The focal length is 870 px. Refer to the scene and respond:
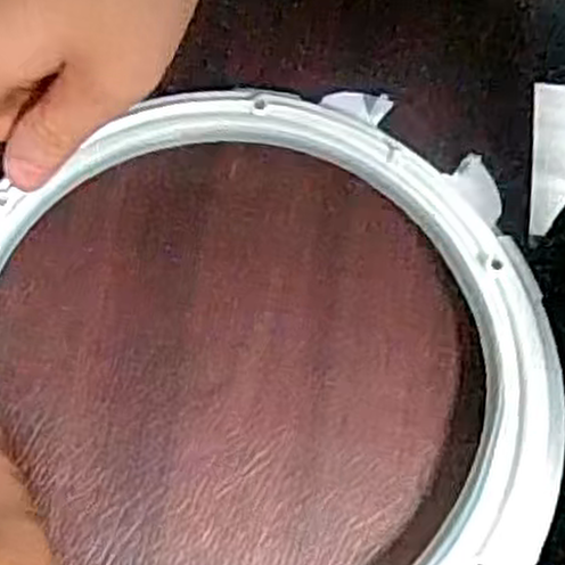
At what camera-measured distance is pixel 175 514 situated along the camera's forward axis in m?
0.267

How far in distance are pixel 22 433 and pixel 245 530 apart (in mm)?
76

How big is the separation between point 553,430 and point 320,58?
23.8 cm

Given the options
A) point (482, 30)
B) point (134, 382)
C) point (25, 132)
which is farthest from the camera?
point (482, 30)

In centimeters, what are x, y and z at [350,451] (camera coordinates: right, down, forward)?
(2.0, 5.3, 27.8)

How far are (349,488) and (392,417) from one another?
26 mm

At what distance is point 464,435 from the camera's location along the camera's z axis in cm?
28.3

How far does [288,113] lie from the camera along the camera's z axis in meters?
0.292

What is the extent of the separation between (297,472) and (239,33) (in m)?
0.245

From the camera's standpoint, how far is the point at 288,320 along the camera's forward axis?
0.952 ft

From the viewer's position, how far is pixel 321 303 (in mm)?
293

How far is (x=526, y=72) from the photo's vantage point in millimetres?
467

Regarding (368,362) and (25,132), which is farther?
(368,362)

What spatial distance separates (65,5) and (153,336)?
11.1 cm

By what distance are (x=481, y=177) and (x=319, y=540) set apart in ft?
0.432

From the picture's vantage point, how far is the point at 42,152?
25.4 cm

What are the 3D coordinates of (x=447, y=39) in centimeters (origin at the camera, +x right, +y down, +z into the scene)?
(7.9, -12.0, 45.2)

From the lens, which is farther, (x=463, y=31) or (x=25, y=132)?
(x=463, y=31)

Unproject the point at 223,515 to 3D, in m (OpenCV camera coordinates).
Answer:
(-0.019, 0.072, 0.268)

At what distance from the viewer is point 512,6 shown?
1.448 feet

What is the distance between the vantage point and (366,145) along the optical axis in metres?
0.292

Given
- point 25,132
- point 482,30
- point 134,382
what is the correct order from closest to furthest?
1. point 25,132
2. point 134,382
3. point 482,30

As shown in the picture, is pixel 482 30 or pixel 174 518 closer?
pixel 174 518
